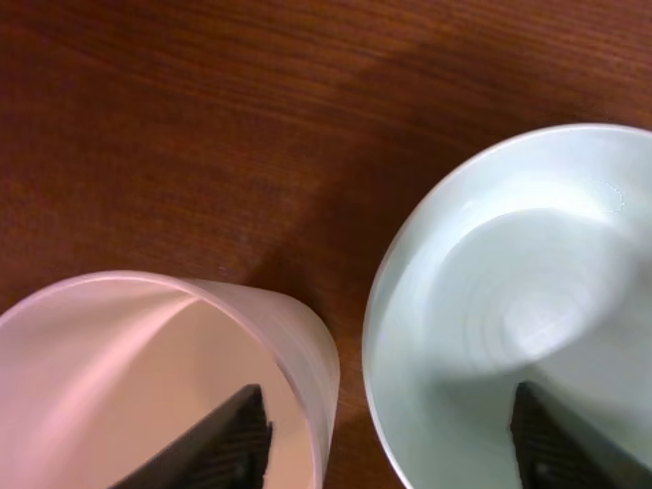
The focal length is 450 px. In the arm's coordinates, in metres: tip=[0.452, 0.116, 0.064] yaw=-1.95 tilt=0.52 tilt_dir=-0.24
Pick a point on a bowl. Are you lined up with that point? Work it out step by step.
Bowl: at (596, 273)
Going straight down, the gripper lands at: (405, 356)
Gap right in the image ≈ 0.069 m
Gap up in the image ≈ 0.030 m
Image right, in the arm's axes = (cos(yaw), sin(yaw)) = (cos(-1.95), sin(-1.95)) = (-0.370, -0.929)
Image up, in the arm's axes = (-sin(yaw), cos(yaw)) = (0.929, -0.370)
Move = gap right · image right + gap up · image up = 0.069 · (-0.370, -0.929) + 0.030 · (0.929, -0.370) = (0.002, -0.075) m
Goal = tip + move = (0.452, 0.116) + (0.002, -0.075) = (0.454, 0.041) m
Distance to move = √(0.002² + (-0.075)²) = 0.075 m
Lined up (within 0.02 m)? 0.075 ≥ 0.02, so no
